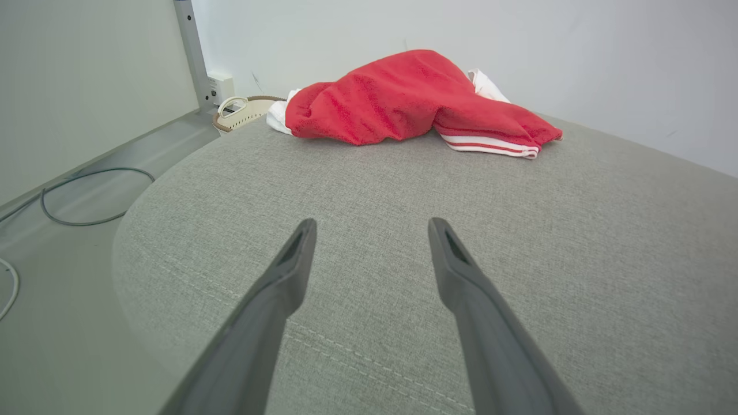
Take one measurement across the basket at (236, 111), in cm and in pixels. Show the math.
True span: about 17.1 cm
Edge pixels: (213, 123), (269, 95)
Span in pixels = sqrt((269 - 213)^2 + (123 - 95)^2) = 63 px
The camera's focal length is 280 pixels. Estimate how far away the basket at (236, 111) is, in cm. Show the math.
Depth = focal length * true span / span in pixels = 280 * 17.1 / 63 = 76.0 cm
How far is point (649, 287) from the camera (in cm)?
18.4
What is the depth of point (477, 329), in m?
0.063
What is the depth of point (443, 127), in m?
0.270
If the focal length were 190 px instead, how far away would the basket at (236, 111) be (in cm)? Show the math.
Depth = focal length * true span / span in pixels = 190 * 17.1 / 63 = 51.6 cm
